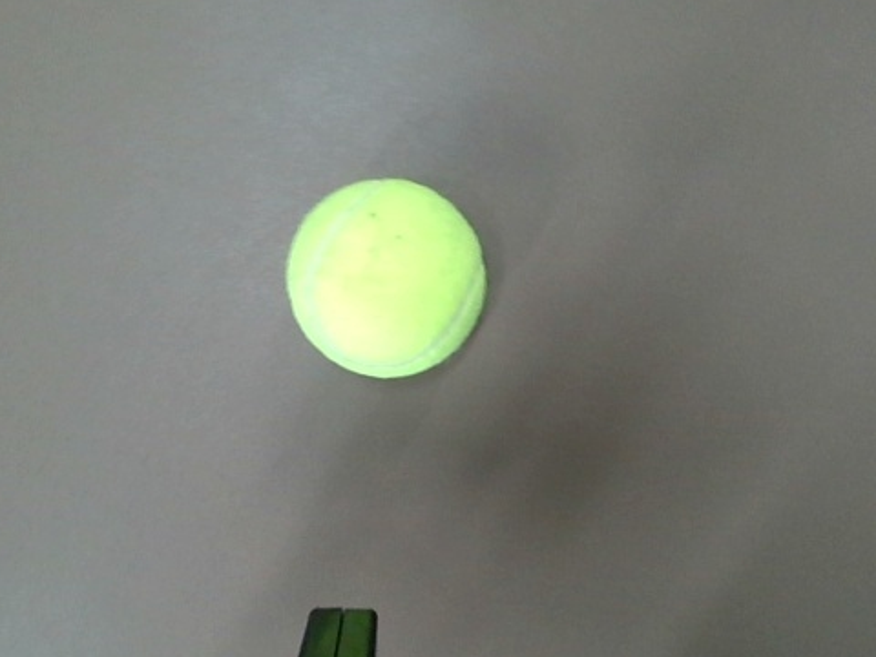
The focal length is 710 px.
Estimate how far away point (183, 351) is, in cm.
27.1
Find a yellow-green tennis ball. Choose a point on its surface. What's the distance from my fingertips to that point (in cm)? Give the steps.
Where the fingertips would meet: pixel (340, 649), depth: about 16.4 cm
Yellow-green tennis ball: pixel (385, 265), depth: about 22.1 cm
Forward = object depth - fingertip depth = 22.1 - 16.4 = 5.7 cm
Right of the fingertips: about 1.1 cm
Down from the fingertips: about -9.9 cm
Straight-line distance = sqrt(forward^2 + right^2 + down^2) = sqrt(5.7^2 + 1.1^2 + (-9.9)^2) = 11.5 cm
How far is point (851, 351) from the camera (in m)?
0.265
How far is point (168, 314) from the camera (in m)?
0.268
